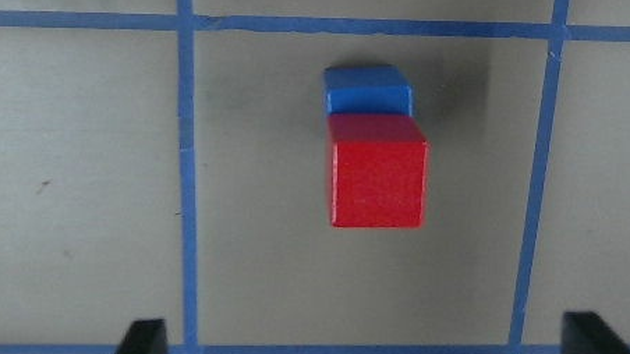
Side to side, the width of the red block seen at (375, 151) is about forty-eight millimetres.
The distance from the camera to the blue block seen at (370, 89) is three hundred sixty-nine millimetres.
